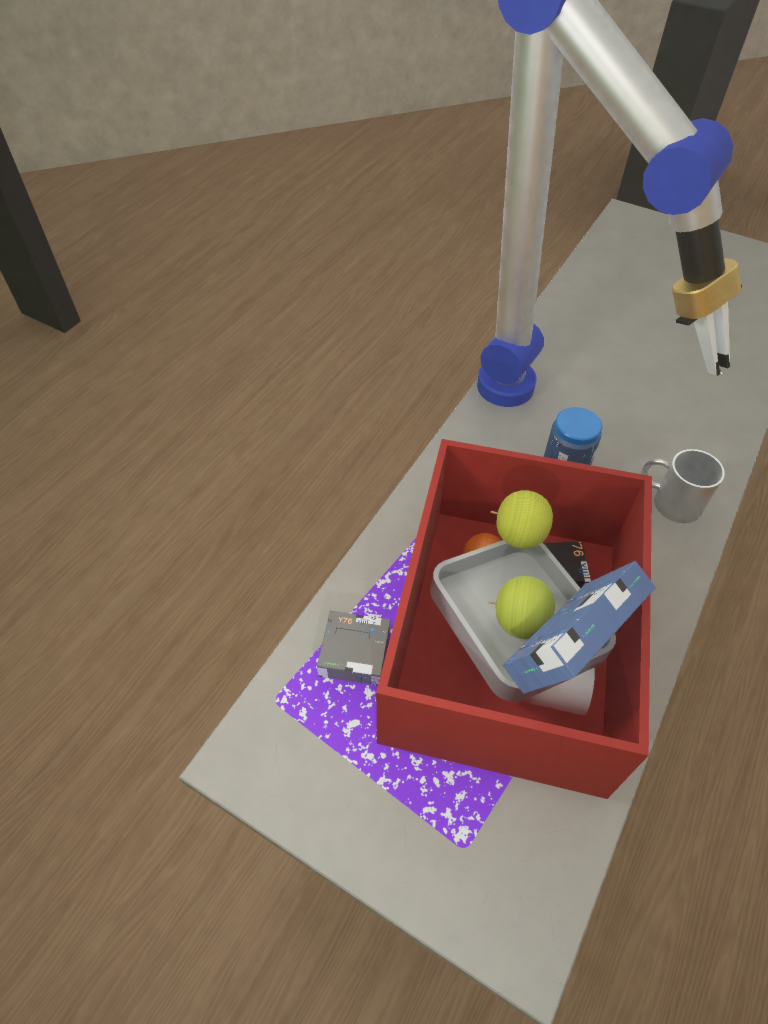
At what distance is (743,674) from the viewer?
164.7 cm

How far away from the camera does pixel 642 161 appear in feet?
8.16

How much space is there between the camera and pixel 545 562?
3.260 feet

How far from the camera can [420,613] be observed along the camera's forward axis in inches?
41.02

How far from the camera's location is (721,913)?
1.35m

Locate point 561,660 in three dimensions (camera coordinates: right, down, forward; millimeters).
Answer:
(188, 157, 744)

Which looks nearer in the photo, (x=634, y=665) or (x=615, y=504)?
(x=634, y=665)

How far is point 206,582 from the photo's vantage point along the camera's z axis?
1.79 m

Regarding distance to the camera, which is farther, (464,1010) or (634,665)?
(464,1010)

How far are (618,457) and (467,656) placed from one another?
480 mm

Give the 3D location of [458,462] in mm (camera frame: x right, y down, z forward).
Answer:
(111, -73, 1043)

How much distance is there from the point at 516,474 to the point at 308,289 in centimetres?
173.2

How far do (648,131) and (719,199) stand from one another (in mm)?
130

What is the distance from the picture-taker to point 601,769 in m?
0.81

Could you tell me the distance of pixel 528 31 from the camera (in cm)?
85.1

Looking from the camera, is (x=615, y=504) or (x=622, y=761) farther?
(x=615, y=504)

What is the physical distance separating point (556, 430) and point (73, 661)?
4.072ft
